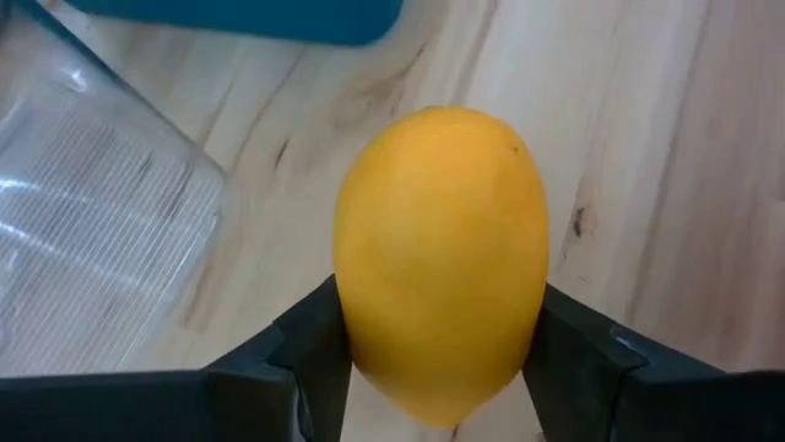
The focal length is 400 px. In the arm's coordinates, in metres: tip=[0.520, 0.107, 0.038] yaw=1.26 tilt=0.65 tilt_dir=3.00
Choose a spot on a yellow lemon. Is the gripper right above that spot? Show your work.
Yellow lemon: pixel (443, 257)
Going straight down, the gripper lands at: (433, 294)
Error right in the picture ≈ 0.004 m
Error up in the picture ≈ 0.002 m
Picture right, in the arm's axes = (cos(yaw), sin(yaw)) = (cos(1.26), sin(1.26)) = (0.306, 0.952)
Picture up, in the arm's axes = (-sin(yaw), cos(yaw)) = (-0.952, 0.306)
Move = error right × picture right + error up × picture up = 0.004 × (0.306, 0.952) + 0.002 × (-0.952, 0.306) = (-0.001, 0.004) m
Target = tip + move = (0.520, 0.107) + (-0.001, 0.004) = (0.519, 0.111) m
Distance to move = √((-0.001)² + 0.004²) = 0.004 m
Lined up (within 0.02 m)? 0.004 < 0.02, so yes
